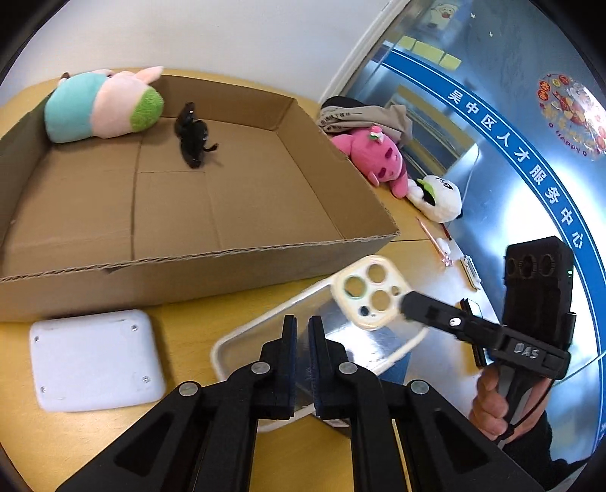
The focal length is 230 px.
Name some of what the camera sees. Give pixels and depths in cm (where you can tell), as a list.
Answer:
- small white plush toy (439, 200): 52.7 cm
- pink plush toy (378, 159): 45.9 cm
- shallow brown cardboard box (197, 273): 12.4 cm
- black folded glasses (193, 136)

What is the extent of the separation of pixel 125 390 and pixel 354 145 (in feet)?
1.918

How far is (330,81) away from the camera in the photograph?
31.29 inches

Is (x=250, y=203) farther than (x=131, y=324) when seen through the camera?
Yes

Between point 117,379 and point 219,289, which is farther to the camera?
point 219,289

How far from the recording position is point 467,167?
0.577 m

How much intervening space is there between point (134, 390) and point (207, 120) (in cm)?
41.0

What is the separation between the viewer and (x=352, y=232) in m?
0.294

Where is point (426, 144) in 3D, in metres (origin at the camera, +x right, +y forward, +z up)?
(0.463, 0.680, 0.429)

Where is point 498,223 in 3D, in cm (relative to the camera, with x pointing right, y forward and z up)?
(62.9, 52.9, 11.8)

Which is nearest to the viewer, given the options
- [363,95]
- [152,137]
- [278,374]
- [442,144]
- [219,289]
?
[278,374]

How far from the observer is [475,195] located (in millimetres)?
577

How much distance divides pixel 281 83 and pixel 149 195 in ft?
2.790

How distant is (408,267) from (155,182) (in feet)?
1.309

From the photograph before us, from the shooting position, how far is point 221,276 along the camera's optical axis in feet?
0.468

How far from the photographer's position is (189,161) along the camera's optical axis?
0.820ft

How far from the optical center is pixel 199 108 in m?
0.307

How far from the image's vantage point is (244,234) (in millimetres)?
236
